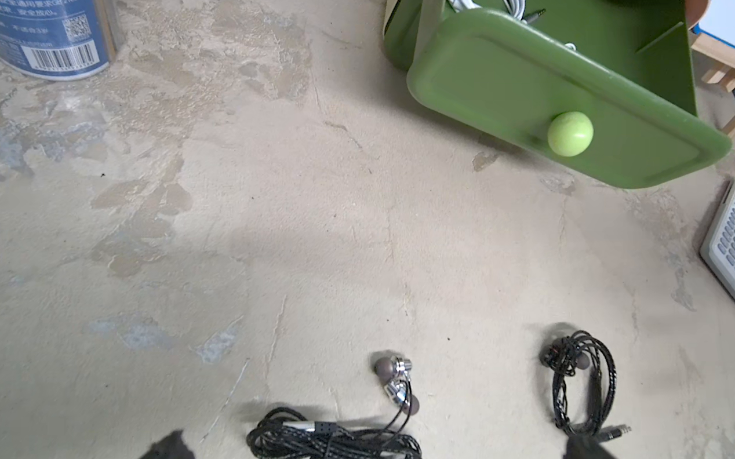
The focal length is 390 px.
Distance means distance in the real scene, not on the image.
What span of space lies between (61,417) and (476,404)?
0.223 metres

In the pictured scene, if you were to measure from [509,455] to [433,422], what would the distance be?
0.058 meters

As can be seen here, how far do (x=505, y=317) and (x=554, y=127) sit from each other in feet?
0.433

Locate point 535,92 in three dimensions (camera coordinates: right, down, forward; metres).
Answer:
(0.090, -0.069, 0.207)

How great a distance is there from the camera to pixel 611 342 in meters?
0.312

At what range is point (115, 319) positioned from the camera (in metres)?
0.199

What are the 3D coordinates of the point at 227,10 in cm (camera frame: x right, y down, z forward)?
(-10.2, -15.0, 29.2)

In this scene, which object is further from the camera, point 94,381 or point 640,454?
point 640,454

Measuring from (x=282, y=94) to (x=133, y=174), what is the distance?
0.359 feet

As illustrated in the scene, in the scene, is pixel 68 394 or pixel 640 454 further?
pixel 640 454

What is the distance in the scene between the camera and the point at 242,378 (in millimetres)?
210

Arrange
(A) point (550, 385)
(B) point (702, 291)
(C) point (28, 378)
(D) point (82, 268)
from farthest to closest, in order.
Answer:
(B) point (702, 291) > (A) point (550, 385) > (D) point (82, 268) > (C) point (28, 378)

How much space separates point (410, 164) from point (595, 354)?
0.201 meters

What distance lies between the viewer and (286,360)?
220mm

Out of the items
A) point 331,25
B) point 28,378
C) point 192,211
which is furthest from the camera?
point 331,25

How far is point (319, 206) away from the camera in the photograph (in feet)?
0.857

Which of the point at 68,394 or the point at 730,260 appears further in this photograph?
the point at 730,260

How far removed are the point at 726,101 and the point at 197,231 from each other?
74.0 cm

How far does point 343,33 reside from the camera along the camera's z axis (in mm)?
326

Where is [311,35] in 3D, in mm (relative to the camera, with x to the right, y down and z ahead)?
(-44, -144, 313)

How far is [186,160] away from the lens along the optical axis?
9.49 inches

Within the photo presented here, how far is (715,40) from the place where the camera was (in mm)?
380

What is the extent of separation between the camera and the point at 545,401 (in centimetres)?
27.1
